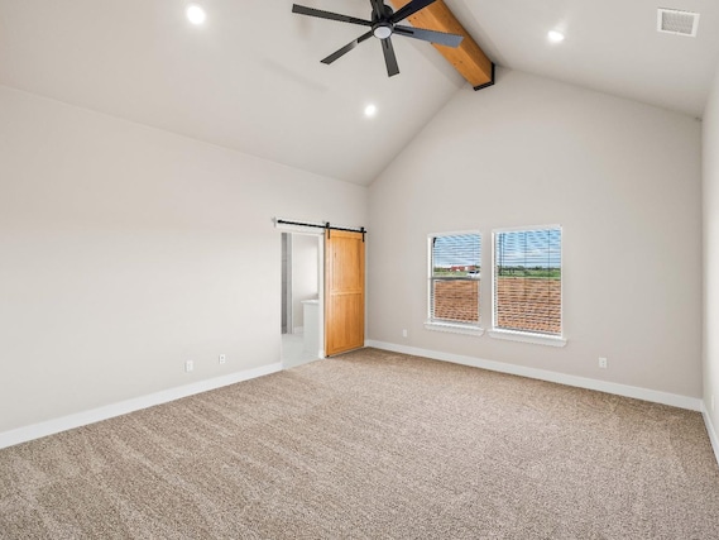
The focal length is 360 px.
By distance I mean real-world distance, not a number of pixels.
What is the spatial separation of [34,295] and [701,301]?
624cm

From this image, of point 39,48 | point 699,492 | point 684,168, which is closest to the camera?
point 699,492

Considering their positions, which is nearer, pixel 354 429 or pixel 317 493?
pixel 317 493

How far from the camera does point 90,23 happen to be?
2.78 metres

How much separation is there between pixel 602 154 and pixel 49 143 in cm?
562

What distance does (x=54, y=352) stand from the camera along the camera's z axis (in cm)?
320

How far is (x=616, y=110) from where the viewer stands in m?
3.99

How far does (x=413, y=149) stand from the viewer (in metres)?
5.84

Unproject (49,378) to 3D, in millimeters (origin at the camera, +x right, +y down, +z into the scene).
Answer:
(-2745, 964, 3172)

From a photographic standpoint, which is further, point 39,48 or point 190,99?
point 190,99

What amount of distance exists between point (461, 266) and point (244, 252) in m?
3.16

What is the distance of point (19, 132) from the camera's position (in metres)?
3.02

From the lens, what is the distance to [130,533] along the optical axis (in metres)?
1.99

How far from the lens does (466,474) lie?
2.55 m

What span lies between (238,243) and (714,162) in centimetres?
480

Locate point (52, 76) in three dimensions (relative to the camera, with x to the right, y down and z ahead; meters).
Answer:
(-2.59, -1.63, 3.01)

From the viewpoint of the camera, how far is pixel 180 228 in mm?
4050

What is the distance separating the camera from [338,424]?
3.37 m

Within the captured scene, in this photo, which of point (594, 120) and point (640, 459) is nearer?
point (640, 459)

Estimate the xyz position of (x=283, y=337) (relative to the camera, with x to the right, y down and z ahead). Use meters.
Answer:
(-1.63, 1.44, 7.67)

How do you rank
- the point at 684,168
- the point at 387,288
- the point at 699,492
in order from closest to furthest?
the point at 699,492
the point at 684,168
the point at 387,288

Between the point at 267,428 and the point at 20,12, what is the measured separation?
3741 millimetres

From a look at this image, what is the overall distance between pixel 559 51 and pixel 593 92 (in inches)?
34.3
